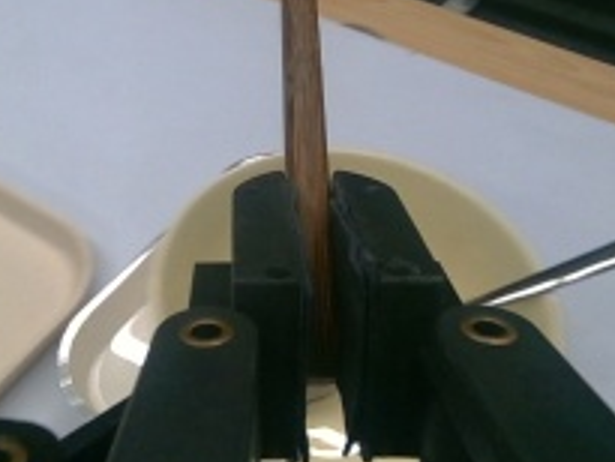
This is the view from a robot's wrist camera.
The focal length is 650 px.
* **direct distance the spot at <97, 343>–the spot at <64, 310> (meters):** 0.023
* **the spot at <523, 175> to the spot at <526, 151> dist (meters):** 0.020
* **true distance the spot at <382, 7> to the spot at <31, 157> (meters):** 0.284
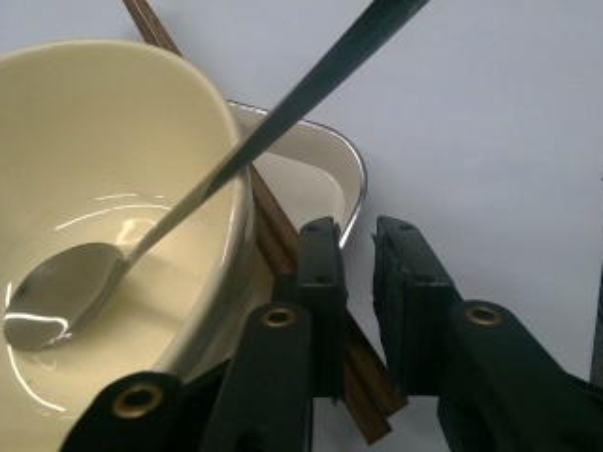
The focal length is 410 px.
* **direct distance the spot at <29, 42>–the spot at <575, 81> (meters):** 0.298
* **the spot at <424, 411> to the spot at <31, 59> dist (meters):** 0.158
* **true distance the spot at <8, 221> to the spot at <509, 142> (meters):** 0.191
